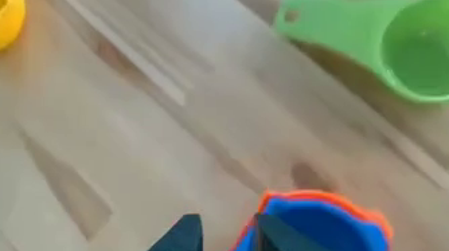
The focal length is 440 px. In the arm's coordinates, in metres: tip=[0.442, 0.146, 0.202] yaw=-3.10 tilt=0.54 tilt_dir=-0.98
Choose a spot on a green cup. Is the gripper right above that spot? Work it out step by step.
Green cup: pixel (420, 39)
Spot straight below the gripper: (293, 210)
Error right in the image: about 0.086 m
Error up in the image: about 0.114 m
Image right, in the arm's axes = (cos(yaw), sin(yaw)) = (cos(-3.10), sin(-3.10)) = (-0.999, -0.042)
Image up, in the arm's axes = (-sin(yaw), cos(yaw)) = (0.042, -0.999)
Move = error right * image right + error up * image up = 0.086 * (-0.999, -0.042) + 0.114 * (0.042, -0.999) = (-0.081, -0.117) m
Target = tip + move = (0.442, 0.146) + (-0.081, -0.117) = (0.361, 0.029) m
Length of the move = sqrt((-0.081)^2 + (-0.117)^2) = 0.142 m
Lined up (within 0.02 m)? 0.142 >= 0.02, so no
